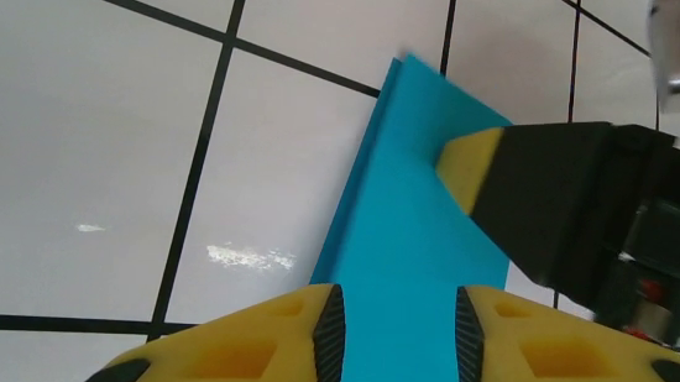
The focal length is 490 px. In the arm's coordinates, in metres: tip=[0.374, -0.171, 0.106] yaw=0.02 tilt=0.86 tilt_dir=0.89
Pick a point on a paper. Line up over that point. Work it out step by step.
Paper: pixel (402, 225)
Spot straight below the gripper: (233, 262)
Error right in the image ≈ 0.070 m
Error up in the image ≈ 0.011 m
Image right, in the arm's axes = (cos(yaw), sin(yaw)) = (cos(0.02), sin(0.02)) = (1.000, 0.020)
Image up, in the arm's axes = (-sin(yaw), cos(yaw)) = (-0.020, 1.000)
Move = error right · image right + error up · image up = 0.070 · (1.000, 0.020) + 0.011 · (-0.020, 1.000) = (0.070, 0.012) m
New position = tip + move = (0.374, -0.171) + (0.070, 0.012) = (0.444, -0.159) m
Distance to move = √(0.070² + 0.012²) = 0.071 m
Lined up before moving (within 0.02 m)? 0.071 ≥ 0.02, so no
